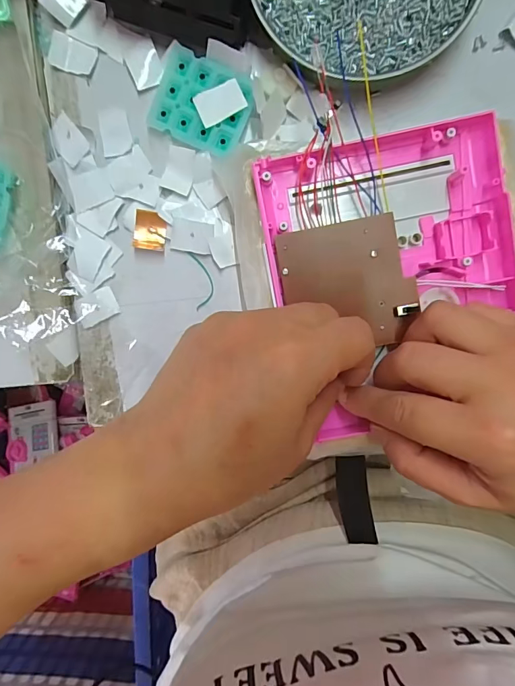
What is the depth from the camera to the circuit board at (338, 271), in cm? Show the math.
Edge pixels: (280, 282), (416, 282)
True size parallel to the image plane ~ 7.7 cm
Apparent size = 416 - 280 = 136 px
Focal length ~ 410 px
Depth = focal length * true size / apparent size = 410 * 7.7 / 136 = 23.2 cm
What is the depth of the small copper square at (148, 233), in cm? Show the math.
Edge pixels: (150, 210), (150, 251)
True size parallel to the image plane ~ 2.7 cm
Apparent size = 251 - 210 = 41 px
Depth = focal length * true size / apparent size = 410 * 2.7 / 41 = 27.0 cm
